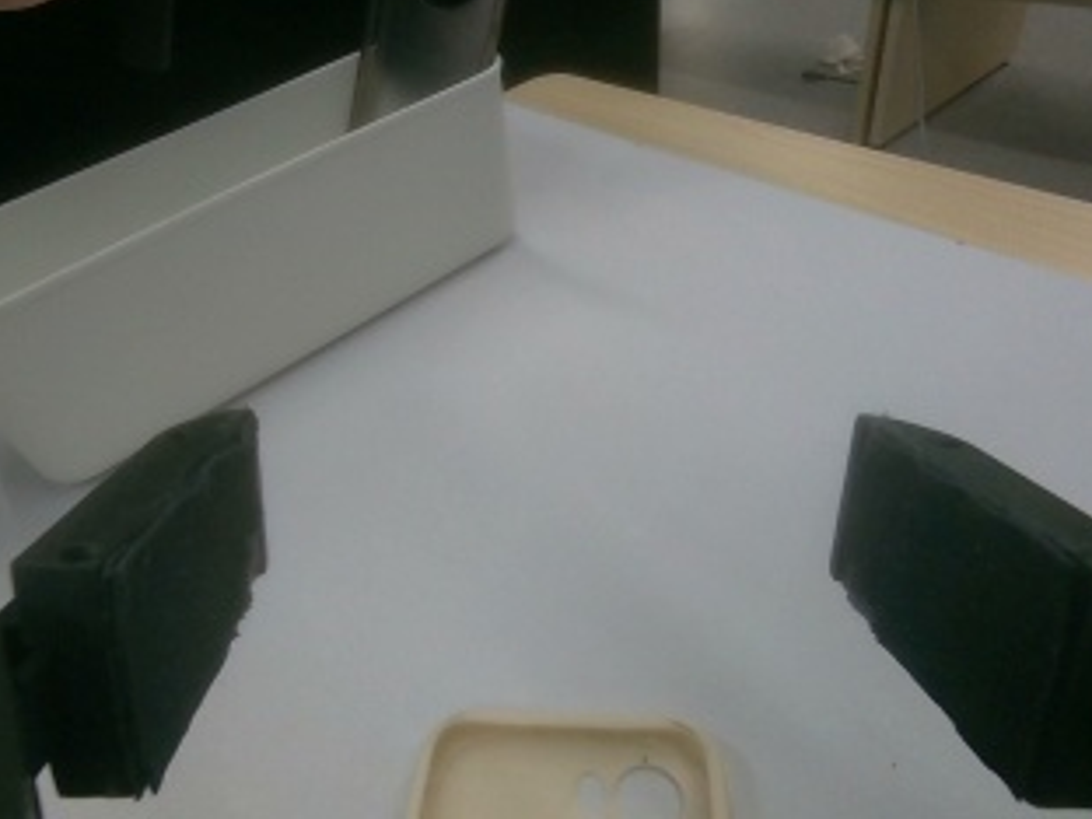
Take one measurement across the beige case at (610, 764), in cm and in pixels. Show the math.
Physical size ≈ 8.2 cm
Edge pixels: (421, 764), (722, 764)
Size in pixels = 722 − 421 = 301 px
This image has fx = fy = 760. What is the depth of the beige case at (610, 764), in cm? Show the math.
Distance from the camera = focal length × physical size ÷ size in pixels = 760 × 8.2 ÷ 301 = 20.7 cm
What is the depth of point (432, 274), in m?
0.391
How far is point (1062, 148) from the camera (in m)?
1.576
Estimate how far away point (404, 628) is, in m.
0.254
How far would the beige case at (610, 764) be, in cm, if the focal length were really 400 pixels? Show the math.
Distance from the camera = focal length × physical size ÷ size in pixels = 400 × 8.2 ÷ 301 = 10.9 cm
